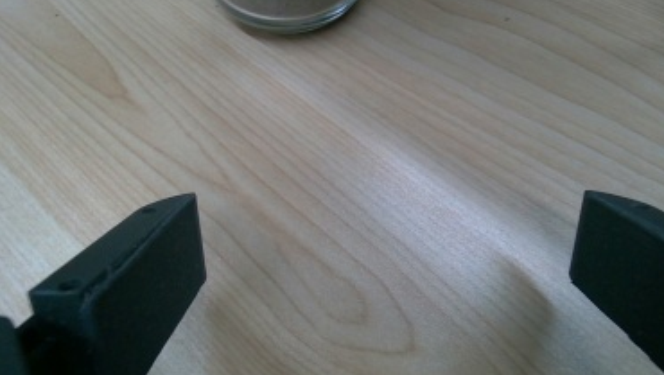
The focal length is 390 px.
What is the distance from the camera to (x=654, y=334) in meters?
0.06

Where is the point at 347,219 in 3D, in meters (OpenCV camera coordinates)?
(0.004, 0.009, 0.108)

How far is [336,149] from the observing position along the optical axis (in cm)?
11.8

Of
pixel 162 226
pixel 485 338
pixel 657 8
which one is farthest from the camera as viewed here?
pixel 657 8

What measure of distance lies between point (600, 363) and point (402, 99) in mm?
89

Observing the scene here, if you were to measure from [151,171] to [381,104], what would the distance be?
7.2cm

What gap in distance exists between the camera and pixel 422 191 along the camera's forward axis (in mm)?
112

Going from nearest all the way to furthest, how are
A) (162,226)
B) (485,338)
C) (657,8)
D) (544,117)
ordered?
(162,226)
(485,338)
(544,117)
(657,8)

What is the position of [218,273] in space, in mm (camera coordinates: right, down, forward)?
(-29, 22, 102)

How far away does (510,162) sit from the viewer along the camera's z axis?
0.379 feet

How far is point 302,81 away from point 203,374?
0.292ft

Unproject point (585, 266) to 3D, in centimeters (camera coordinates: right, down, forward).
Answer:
(5.2, 1.6, 7.8)

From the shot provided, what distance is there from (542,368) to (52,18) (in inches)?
7.50

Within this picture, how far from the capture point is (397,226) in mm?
107

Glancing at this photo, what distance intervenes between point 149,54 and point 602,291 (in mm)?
146

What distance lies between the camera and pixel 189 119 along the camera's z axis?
0.12 meters

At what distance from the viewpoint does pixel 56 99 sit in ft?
0.42

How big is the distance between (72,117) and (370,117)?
0.09 meters

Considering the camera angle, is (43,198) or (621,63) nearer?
(43,198)

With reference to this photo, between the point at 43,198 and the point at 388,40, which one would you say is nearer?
the point at 43,198

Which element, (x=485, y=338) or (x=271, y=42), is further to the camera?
(x=271, y=42)

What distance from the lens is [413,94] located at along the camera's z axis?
127mm

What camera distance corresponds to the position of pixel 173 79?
130 mm
